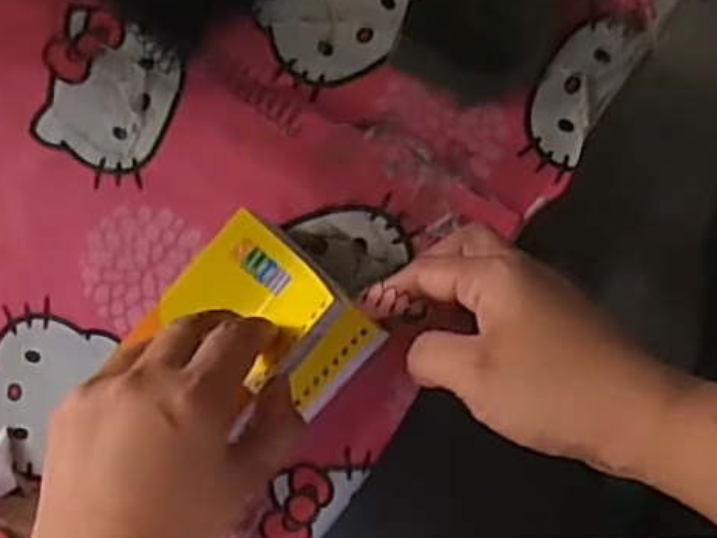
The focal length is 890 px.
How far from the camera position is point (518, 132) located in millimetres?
438

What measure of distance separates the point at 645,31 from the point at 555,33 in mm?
44

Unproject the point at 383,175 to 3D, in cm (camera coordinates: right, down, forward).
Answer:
(1.3, -4.6, 44.3)

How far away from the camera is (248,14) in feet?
1.508

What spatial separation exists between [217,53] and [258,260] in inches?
4.53

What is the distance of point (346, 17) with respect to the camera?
0.455m

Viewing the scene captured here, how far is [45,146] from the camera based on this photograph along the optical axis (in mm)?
468

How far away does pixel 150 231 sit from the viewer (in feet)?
1.501

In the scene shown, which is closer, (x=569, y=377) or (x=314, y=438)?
(x=569, y=377)

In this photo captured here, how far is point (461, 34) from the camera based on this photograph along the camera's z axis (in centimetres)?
43.5

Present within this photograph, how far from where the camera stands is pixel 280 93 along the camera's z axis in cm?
45.2

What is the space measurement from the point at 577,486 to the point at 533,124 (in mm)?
184

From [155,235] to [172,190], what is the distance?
0.079 feet

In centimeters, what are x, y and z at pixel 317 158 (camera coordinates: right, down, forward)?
(-2.0, -5.4, 44.5)

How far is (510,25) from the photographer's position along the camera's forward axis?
0.428 m

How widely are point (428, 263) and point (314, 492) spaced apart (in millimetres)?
135

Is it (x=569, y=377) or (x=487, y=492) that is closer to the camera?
(x=569, y=377)

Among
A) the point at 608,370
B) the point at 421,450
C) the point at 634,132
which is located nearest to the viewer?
the point at 608,370

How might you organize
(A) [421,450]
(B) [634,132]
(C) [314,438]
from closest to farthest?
(C) [314,438] → (A) [421,450] → (B) [634,132]

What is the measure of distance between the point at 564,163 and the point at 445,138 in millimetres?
60

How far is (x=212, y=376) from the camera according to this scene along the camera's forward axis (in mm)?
332

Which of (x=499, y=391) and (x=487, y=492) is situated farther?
(x=487, y=492)

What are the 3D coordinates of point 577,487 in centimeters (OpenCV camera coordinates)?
(11.2, 11.2, 44.4)
